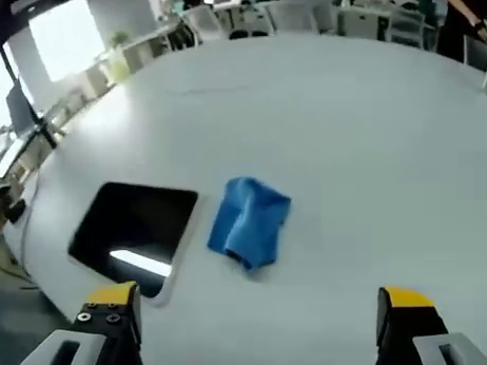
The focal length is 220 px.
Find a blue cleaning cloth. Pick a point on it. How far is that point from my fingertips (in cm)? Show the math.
Where the fingertips would meet: pixel (267, 280), depth ≈ 12.8 cm
Blue cleaning cloth: pixel (252, 212), depth ≈ 25.3 cm
Ahead = object depth - fingertip depth = 25.3 - 12.8 = 12.5 cm
Right of the fingertips ≈ -0.8 cm
Down from the fingertips ≈ -2.9 cm
Total distance = √(ahead² + right² + down²) = √(12.5² + (-0.8)² + (-2.9)²) = 12.9 cm
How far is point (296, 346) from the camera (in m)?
0.169
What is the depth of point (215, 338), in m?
0.187
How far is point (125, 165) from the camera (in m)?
0.401
